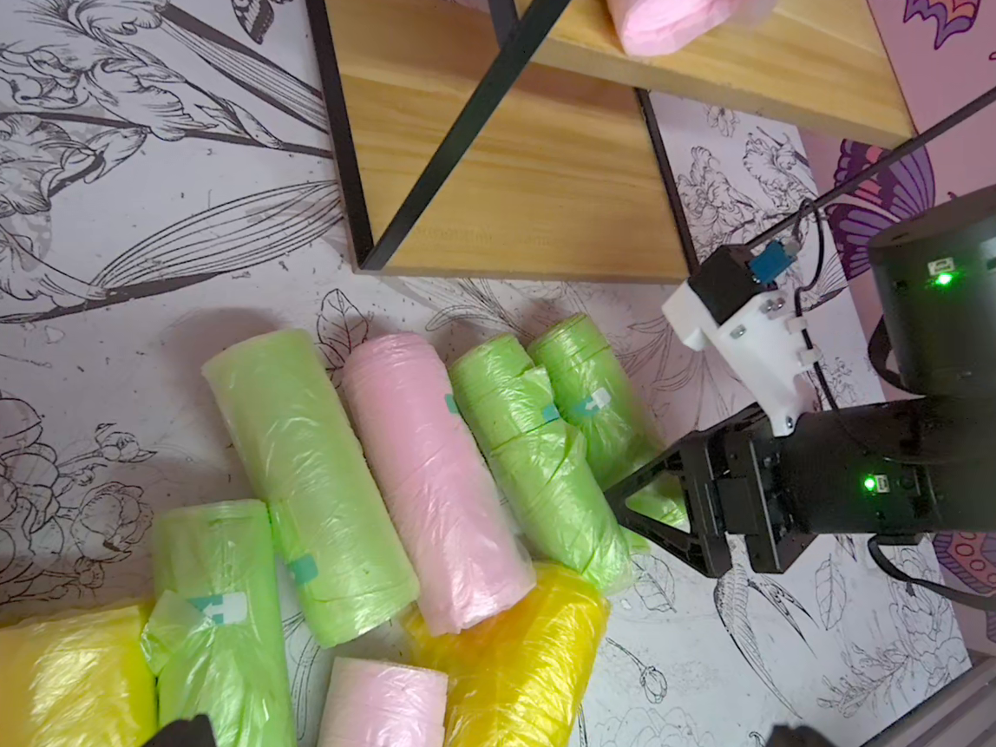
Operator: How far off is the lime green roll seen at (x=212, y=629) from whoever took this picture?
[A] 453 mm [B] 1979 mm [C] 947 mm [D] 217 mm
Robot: D
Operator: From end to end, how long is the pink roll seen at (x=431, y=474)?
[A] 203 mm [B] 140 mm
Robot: B
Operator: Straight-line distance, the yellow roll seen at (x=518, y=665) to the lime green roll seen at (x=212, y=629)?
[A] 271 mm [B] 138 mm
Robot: B
